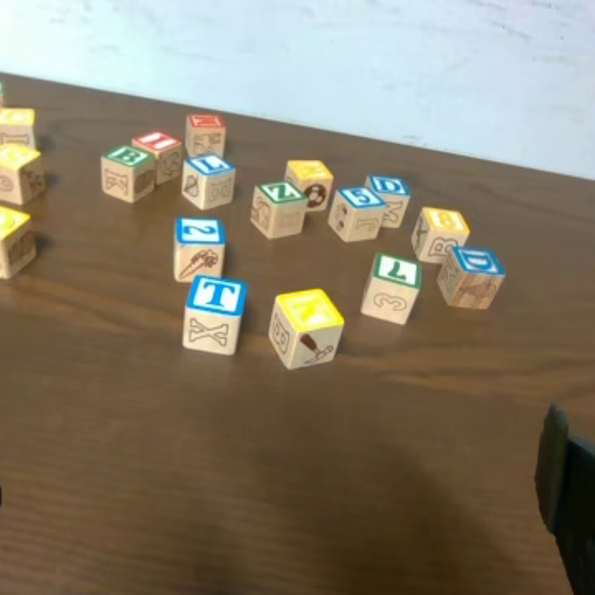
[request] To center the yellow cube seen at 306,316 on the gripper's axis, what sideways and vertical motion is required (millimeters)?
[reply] The in-plane displacement from the gripper axis to the yellow cube seen at 306,316 amounts to 22 millimeters right and 58 millimeters down.
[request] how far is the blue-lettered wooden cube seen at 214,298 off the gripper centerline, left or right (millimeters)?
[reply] For the blue-lettered wooden cube seen at 214,298: 27 millimeters left.
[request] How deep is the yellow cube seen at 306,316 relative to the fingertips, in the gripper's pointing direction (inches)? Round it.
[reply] 7 inches along the approach axis.
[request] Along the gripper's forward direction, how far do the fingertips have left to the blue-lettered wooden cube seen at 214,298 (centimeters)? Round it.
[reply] About 19 centimeters, forward only.
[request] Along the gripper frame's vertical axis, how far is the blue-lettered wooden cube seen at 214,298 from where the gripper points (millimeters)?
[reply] The gripper's vertical error to the blue-lettered wooden cube seen at 214,298, expressed in its own frame, is 49 millimeters down.
